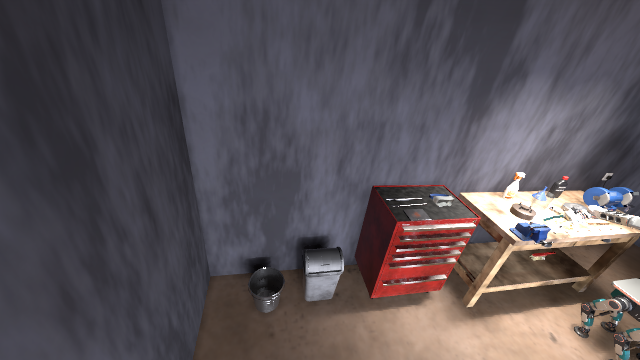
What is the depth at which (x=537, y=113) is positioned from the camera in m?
1.987

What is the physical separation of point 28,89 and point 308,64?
3.973 feet

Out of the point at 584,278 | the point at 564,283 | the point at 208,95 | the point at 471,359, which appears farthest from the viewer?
the point at 564,283

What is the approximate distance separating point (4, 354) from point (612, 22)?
3219 millimetres

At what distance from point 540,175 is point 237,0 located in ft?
9.517

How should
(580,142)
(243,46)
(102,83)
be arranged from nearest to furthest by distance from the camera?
(102,83), (243,46), (580,142)

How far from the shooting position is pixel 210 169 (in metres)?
1.718

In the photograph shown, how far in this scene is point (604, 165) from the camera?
8.116 feet

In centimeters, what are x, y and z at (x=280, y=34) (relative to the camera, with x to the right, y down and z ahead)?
(-21.9, -80.8, 137.8)

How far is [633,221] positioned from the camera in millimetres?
1511

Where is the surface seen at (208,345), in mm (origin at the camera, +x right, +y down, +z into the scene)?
(-801, 1189, 1782)

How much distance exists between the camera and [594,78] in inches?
75.35

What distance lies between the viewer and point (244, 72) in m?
1.443

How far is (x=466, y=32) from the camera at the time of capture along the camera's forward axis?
5.110 feet

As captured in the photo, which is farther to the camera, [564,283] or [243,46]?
[564,283]

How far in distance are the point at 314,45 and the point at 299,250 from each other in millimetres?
1680

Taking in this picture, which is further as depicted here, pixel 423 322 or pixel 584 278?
pixel 584 278

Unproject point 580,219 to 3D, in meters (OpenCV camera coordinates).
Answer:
(1.852, 0.281, 1.763)

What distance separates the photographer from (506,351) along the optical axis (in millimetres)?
1973

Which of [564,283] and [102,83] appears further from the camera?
[564,283]

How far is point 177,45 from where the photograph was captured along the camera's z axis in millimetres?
1317

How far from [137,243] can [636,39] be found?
11.100 ft

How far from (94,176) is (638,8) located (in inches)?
126.07
